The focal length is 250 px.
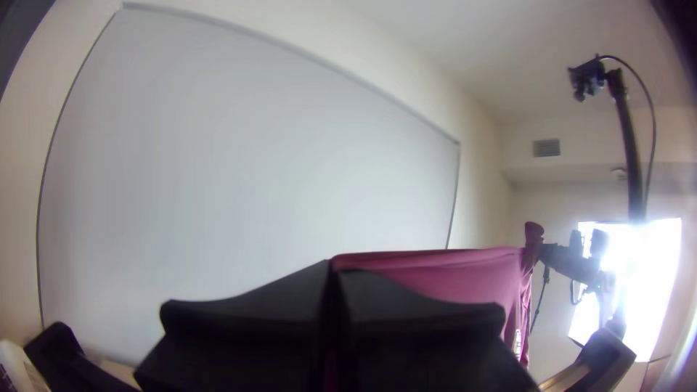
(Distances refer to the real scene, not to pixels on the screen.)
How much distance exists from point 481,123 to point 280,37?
134.2 cm

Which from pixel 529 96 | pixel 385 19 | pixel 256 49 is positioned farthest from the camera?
pixel 529 96

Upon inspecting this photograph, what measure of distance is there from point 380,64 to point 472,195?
2.982 feet

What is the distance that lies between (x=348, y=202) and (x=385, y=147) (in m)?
0.292

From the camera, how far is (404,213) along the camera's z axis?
3.484ft

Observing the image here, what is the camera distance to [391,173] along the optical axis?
102.8 centimetres

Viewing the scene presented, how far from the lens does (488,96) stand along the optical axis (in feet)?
4.272

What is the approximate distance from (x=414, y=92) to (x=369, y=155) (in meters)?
0.456

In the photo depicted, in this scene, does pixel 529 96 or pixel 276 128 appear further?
pixel 529 96

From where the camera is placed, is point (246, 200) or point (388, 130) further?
point (388, 130)

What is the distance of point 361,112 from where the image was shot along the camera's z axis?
37.76 inches

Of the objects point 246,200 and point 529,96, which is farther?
point 529,96

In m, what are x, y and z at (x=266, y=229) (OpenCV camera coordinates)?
(-0.208, 0.092, 0.793)

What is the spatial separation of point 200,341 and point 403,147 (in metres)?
1.108

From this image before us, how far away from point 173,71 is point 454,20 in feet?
4.009

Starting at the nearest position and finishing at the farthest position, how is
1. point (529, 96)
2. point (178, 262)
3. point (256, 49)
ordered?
point (178, 262) → point (256, 49) → point (529, 96)

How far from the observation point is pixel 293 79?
831 mm

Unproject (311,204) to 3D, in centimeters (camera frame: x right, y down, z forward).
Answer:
(-6.6, 1.2, 86.6)

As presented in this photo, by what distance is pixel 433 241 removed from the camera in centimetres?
115.3

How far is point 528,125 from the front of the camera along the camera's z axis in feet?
4.537

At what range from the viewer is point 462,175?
1.276 m

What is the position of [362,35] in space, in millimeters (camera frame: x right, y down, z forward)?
(146, -763, 966)

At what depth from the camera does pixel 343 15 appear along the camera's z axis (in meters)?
0.920
